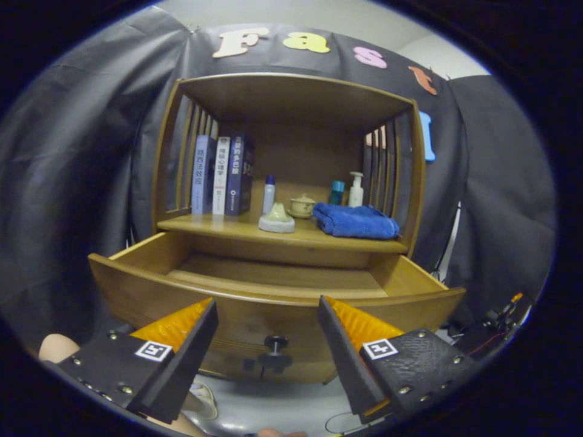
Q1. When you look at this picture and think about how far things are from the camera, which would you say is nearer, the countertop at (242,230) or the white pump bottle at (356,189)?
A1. the countertop

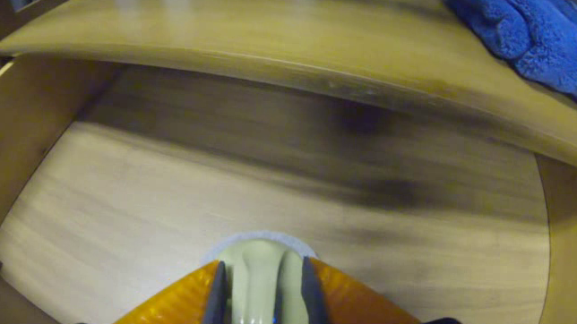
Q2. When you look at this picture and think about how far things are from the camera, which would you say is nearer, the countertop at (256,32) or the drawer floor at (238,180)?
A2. the countertop

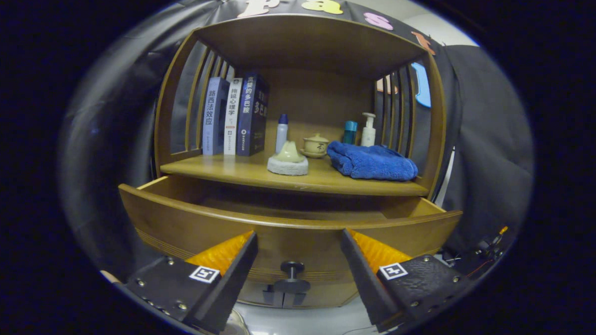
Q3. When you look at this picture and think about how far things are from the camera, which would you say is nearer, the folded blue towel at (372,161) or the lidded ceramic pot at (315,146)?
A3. the folded blue towel

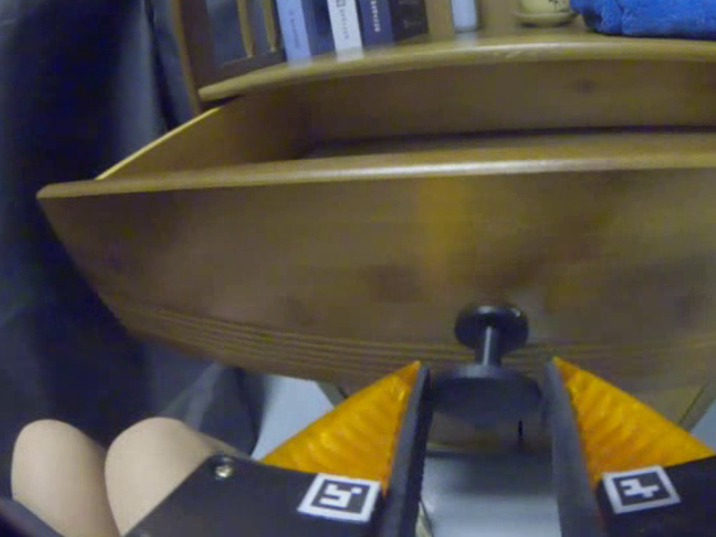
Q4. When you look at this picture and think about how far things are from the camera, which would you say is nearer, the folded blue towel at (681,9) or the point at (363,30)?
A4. the folded blue towel at (681,9)

